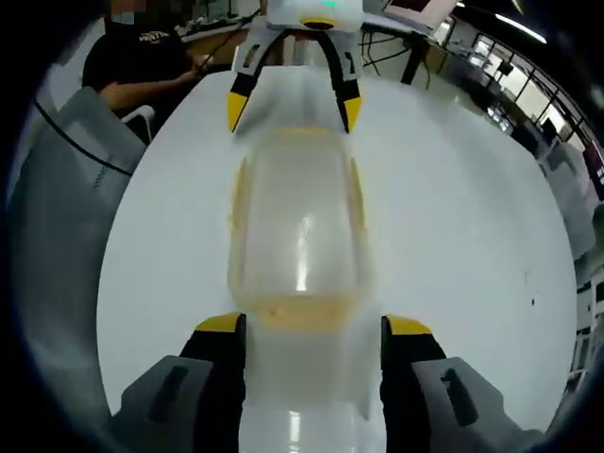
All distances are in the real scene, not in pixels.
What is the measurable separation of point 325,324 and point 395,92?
1.403 feet

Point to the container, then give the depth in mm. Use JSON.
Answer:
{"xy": [297, 222], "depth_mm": 172}

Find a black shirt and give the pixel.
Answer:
(142, 66)

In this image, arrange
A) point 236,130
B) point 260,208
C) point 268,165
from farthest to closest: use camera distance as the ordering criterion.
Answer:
point 236,130 → point 268,165 → point 260,208

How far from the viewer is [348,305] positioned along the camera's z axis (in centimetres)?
14.5

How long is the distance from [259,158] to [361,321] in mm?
187

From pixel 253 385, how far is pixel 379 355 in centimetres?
10.2

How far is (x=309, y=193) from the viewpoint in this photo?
18.5cm

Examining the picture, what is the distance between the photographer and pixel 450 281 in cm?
15.7

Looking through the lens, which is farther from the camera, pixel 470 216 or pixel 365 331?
pixel 470 216

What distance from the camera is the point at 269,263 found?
15.5 cm

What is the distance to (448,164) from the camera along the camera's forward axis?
0.751 ft

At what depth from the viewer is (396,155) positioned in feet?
0.726

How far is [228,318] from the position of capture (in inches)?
3.80

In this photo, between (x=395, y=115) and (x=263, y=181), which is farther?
(x=395, y=115)

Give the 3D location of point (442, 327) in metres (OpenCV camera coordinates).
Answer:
(0.123, 0.090, 0.138)

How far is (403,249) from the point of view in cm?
16.9

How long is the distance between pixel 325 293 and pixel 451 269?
13.4 centimetres

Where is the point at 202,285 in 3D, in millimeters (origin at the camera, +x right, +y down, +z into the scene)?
(-88, 46, 143)
